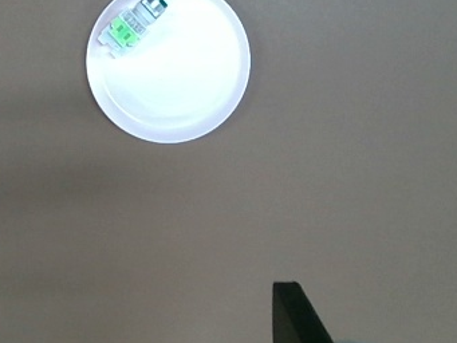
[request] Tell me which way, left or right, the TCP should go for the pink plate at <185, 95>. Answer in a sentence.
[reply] Relative to my fingers, the pink plate at <185, 95> is on my right.
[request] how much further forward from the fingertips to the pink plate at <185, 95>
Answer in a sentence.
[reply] Projected onto the approach axis, the distance from the fingertips to the pink plate at <185, 95> comes to 44.4 centimetres.
